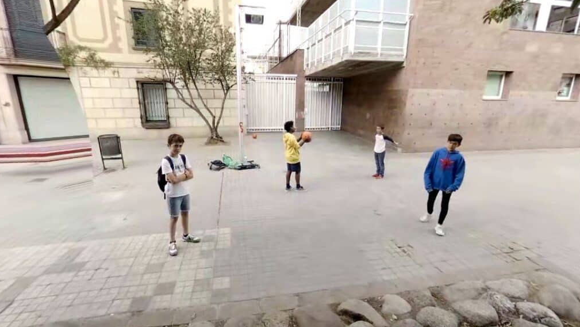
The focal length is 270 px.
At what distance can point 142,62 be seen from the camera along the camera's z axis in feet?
35.5

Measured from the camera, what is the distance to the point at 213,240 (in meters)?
3.67

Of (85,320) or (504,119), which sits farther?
(504,119)

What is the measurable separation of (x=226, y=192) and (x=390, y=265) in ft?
11.4

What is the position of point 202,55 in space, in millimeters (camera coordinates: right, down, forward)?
(-3389, -4182, 10382)

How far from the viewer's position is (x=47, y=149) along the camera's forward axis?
50.3 inches

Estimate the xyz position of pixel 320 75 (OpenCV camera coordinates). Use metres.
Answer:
(1.49, -4.29, 13.11)

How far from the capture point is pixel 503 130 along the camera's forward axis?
9832 millimetres

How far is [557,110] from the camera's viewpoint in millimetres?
10192

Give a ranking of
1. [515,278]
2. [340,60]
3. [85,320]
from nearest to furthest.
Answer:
[85,320]
[515,278]
[340,60]

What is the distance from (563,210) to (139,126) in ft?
43.9

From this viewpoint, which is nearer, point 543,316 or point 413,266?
point 543,316

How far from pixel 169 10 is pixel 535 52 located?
1260 centimetres

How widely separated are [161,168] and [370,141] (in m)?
9.50

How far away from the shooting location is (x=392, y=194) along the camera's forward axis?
18.3 ft

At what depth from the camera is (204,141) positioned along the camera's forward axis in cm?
1135

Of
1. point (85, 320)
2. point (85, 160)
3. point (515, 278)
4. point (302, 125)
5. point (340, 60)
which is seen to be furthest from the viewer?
point (302, 125)

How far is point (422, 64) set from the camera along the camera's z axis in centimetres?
848

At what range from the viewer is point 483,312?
2503 millimetres

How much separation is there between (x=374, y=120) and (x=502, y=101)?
4331mm

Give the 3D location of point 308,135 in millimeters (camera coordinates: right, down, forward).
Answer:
(360, -560, 5260)

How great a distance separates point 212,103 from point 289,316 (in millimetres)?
10761
